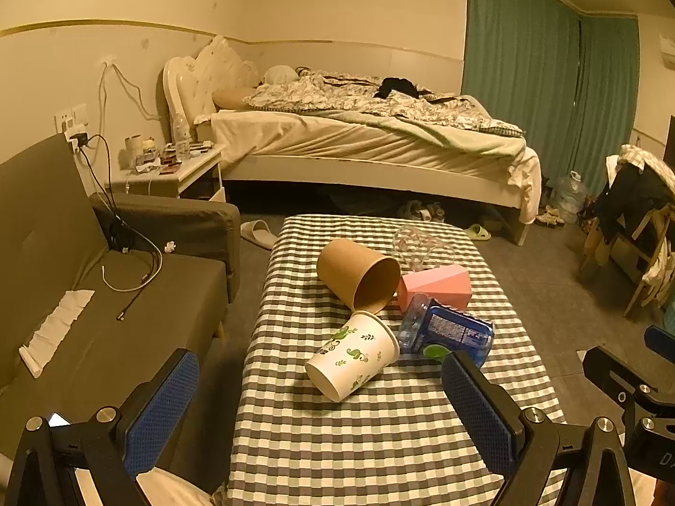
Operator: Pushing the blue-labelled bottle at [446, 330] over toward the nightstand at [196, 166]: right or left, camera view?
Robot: left
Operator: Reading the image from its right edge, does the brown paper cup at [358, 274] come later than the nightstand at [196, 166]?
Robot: no
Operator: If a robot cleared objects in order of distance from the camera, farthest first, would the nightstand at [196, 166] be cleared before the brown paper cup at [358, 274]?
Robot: yes
